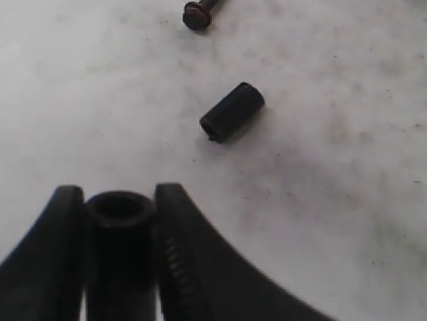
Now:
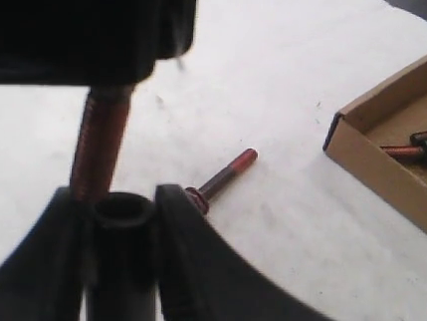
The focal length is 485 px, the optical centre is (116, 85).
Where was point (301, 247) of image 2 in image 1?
[309, 23]
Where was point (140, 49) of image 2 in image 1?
moved
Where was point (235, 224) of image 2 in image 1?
[241, 24]
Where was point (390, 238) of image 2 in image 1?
out of view
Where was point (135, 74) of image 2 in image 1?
moved
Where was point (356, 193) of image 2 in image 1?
out of view
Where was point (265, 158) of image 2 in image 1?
out of view
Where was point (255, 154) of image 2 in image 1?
out of view
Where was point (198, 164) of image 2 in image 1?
out of view
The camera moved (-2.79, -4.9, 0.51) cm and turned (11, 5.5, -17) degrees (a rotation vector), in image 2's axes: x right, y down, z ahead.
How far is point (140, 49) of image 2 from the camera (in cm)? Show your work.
In image 1: it moved, so can't triangulate
Estimated depth ≈ 8.3 cm
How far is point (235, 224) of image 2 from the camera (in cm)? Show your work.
In image 1: (241, 24)
Lens distortion: small
Corrected for the turn = (241, 24) rotated by (-11, -5.5, 17) degrees = (191, 148)
Parallax in y = 148 - 224 = -76 px
Pixels from centre = 148 - 85 = 63 px
Depth = (focal length * move down - pixels from centre * move ahead) / parallax = (485 * (-4.9) - 63 * 0.51) / (-76) = (-2376.5 - 32.13) / (-76) = -2408.63 / (-76) = 31.7 cm
